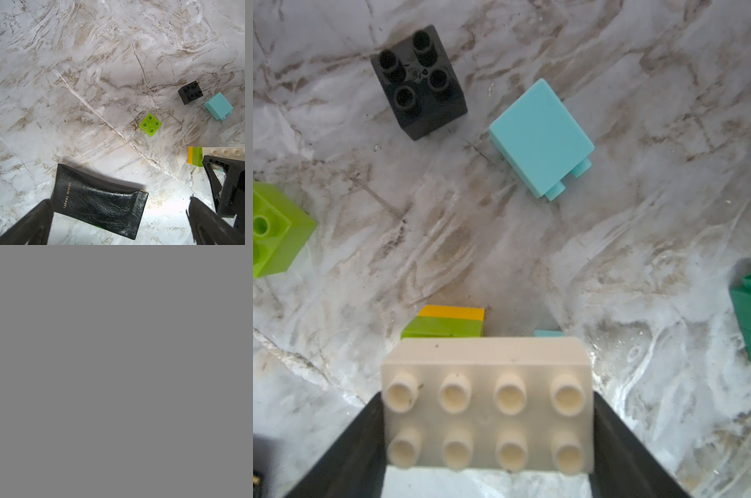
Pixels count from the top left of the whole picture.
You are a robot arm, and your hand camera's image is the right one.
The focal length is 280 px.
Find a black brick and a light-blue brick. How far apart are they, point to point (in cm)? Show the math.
Black brick: pixel (420, 82), depth ≈ 12.3 cm
Light-blue brick: pixel (542, 138), depth ≈ 12.6 cm
Offset in the image plane ≈ 5.8 cm
Depth offset = 12.6 - 12.3 = 0.3 cm
Straight-line distance = √(offset in the image plane² + depth offset²) = √(5.8² + 0.3²) = 5.8 cm
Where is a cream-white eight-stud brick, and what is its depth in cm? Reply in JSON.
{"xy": [485, 366], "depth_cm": 8.2}
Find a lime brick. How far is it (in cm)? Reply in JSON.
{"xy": [261, 228], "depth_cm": 12.7}
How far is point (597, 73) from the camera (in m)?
0.138
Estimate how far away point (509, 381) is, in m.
0.079
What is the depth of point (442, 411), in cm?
8.2
